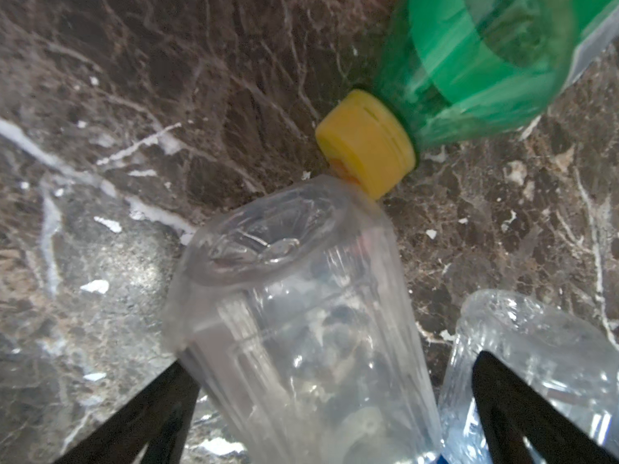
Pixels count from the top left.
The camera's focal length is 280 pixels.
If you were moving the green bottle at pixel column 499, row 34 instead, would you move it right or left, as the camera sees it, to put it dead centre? left
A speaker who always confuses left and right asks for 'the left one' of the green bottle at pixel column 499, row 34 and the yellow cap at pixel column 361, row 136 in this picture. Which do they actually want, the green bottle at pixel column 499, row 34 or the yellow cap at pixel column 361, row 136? the green bottle
